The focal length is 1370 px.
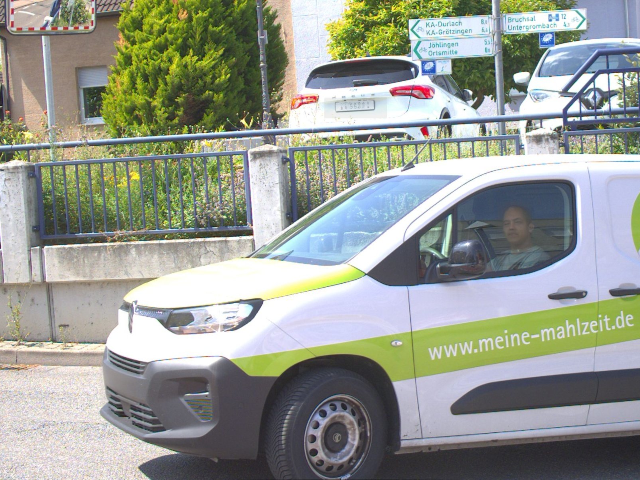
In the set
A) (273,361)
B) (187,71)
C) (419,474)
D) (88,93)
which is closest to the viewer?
(273,361)

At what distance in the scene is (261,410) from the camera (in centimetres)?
683

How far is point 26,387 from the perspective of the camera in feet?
37.4

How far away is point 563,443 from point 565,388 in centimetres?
35

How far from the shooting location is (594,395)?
7.32 m

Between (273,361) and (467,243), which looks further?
(467,243)

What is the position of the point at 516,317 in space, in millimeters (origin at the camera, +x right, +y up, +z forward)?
(1042, -405, 7256)

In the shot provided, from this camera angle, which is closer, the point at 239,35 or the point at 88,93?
the point at 239,35

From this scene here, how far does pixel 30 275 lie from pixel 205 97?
15673 millimetres

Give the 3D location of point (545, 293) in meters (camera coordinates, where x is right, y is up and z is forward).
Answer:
(1.21, -0.28, 7.33)

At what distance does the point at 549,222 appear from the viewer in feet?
26.1

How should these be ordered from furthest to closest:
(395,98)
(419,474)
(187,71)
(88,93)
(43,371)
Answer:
1. (88,93)
2. (187,71)
3. (395,98)
4. (43,371)
5. (419,474)

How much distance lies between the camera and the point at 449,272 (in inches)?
279

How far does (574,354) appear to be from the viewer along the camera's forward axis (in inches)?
290

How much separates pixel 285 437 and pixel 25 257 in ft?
23.5

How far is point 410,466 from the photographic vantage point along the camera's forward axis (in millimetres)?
7163

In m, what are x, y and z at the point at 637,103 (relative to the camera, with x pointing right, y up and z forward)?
(3.02, 1.29, 13.01)

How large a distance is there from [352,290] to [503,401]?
0.99 metres

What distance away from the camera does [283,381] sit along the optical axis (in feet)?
22.4

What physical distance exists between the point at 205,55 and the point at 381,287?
72.8 feet

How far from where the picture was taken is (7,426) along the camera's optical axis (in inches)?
373

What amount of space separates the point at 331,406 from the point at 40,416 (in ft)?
11.9
